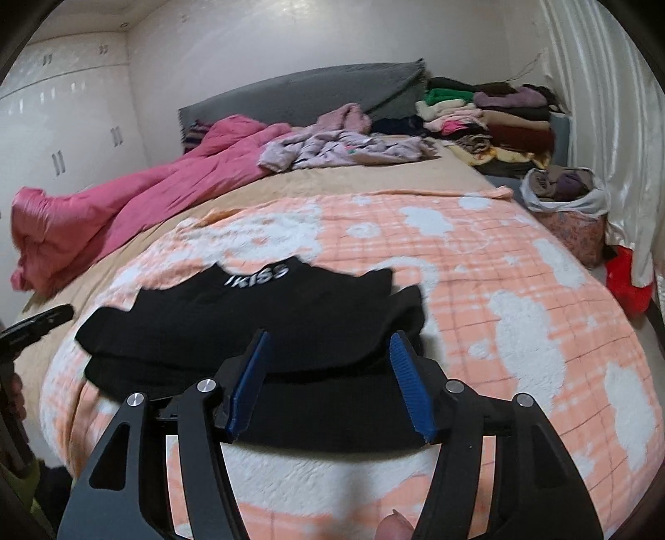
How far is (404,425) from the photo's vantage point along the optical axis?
16.2 centimetres

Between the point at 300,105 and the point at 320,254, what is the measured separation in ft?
5.879

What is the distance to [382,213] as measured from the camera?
1.672 ft

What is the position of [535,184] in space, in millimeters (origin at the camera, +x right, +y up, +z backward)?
(1083, 468, -968)

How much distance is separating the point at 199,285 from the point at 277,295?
13.6cm

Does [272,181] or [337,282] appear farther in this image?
[272,181]

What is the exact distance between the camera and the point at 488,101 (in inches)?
43.15

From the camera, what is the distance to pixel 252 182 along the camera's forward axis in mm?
948

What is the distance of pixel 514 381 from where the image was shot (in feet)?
0.579

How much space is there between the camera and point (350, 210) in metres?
0.539

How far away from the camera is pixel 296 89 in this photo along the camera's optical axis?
5.298 feet

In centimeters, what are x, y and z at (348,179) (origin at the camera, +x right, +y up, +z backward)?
(5.6, 28.8, -75.0)

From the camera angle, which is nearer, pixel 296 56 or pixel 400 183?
pixel 400 183

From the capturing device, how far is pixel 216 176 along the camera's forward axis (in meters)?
0.874

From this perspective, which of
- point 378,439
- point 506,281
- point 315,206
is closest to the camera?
point 378,439

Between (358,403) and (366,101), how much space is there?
197.7cm

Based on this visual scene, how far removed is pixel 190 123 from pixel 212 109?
0.251 m
